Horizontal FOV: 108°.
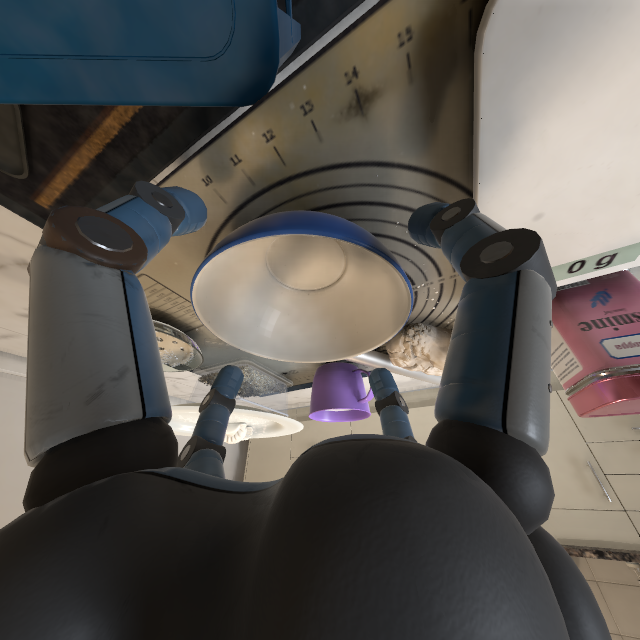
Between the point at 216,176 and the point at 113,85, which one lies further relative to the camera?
the point at 113,85

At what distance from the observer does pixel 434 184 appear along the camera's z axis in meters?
0.156

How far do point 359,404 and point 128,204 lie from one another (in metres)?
0.339

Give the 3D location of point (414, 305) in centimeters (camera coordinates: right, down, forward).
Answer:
(10.8, -1.7, 26.6)

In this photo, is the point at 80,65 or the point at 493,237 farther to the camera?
the point at 80,65

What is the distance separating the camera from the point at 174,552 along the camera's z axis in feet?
0.115

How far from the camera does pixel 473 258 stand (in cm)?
7.9

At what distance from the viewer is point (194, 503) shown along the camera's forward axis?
0.138 ft

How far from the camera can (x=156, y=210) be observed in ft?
0.298

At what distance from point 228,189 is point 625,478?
2.090m

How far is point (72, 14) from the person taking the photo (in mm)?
167

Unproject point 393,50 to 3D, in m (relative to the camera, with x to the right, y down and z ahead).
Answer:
(0.034, -0.123, 0.106)

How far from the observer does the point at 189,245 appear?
19.5 centimetres

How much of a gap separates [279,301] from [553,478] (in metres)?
1.916

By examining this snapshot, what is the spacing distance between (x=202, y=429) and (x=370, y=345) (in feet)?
0.469

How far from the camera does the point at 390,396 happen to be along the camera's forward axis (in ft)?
0.617

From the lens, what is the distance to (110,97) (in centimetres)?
20.4

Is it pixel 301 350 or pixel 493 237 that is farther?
pixel 301 350

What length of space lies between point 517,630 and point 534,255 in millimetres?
76

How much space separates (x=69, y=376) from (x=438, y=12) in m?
0.180

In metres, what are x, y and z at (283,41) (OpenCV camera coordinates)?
(-0.037, -0.285, 0.238)

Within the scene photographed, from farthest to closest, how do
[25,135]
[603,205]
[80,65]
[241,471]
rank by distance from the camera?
[241,471] → [25,135] → [80,65] → [603,205]

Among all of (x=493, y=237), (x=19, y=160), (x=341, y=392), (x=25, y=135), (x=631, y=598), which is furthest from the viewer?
(x=631, y=598)
